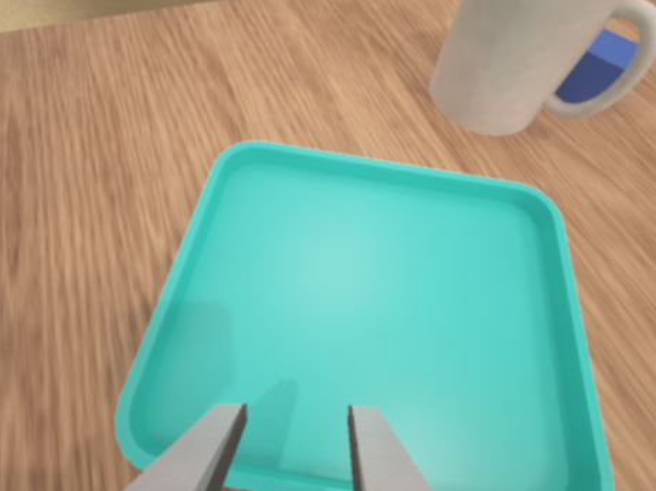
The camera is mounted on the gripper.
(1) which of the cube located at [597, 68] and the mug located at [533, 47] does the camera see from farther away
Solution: the cube
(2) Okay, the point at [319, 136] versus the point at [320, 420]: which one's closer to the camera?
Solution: the point at [320, 420]
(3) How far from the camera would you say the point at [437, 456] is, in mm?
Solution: 158 millimeters
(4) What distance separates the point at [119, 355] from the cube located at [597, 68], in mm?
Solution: 381 millimeters
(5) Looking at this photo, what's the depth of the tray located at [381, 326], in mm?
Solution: 185 millimeters
